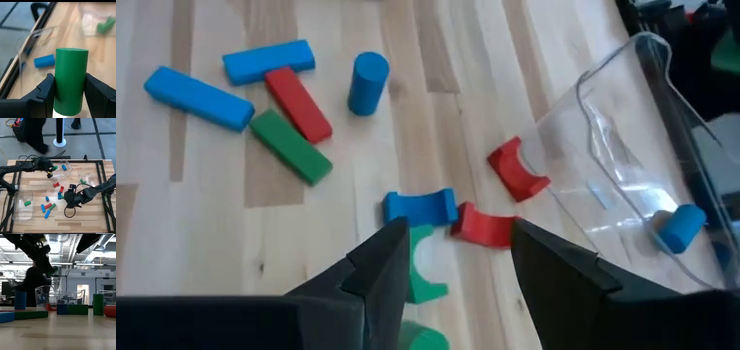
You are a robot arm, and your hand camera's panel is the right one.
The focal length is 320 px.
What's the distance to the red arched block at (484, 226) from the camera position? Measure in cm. 30.6
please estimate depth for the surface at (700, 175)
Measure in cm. 42.2
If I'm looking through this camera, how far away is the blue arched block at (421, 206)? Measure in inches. 11.5
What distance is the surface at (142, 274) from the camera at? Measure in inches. 8.7
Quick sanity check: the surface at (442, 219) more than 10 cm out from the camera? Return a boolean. True
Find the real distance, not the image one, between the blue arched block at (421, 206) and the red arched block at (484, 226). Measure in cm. 6.6
